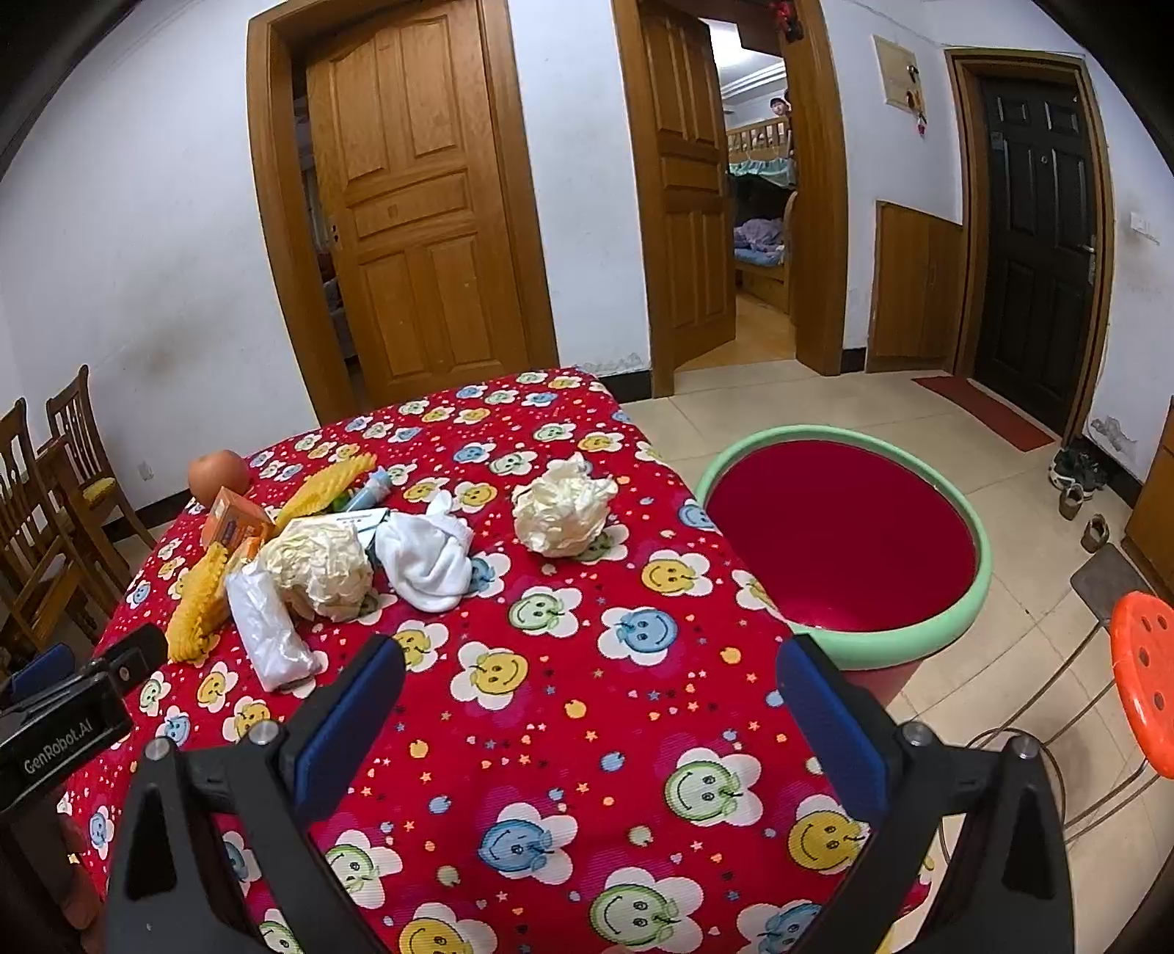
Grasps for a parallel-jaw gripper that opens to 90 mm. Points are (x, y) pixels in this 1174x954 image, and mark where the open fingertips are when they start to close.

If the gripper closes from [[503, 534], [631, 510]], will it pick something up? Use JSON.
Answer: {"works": true}

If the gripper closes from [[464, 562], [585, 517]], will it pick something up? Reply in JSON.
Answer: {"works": false, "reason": "finger_hits_object"}

